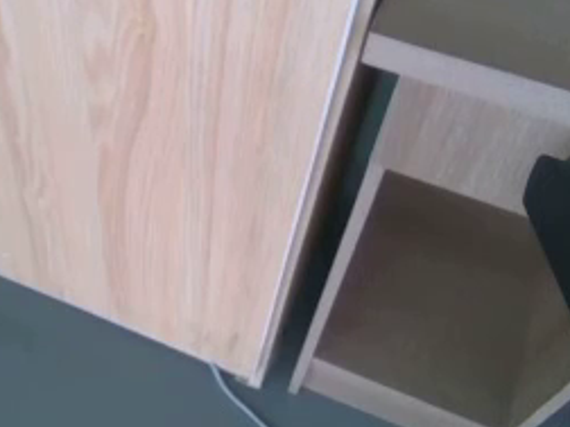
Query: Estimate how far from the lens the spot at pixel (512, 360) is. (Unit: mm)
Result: 1040 millimeters.
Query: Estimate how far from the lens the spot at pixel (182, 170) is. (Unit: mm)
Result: 703 millimeters.
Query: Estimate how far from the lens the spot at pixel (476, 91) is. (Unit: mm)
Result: 537 millimeters.
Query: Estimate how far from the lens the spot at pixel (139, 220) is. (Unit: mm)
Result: 790 millimeters.
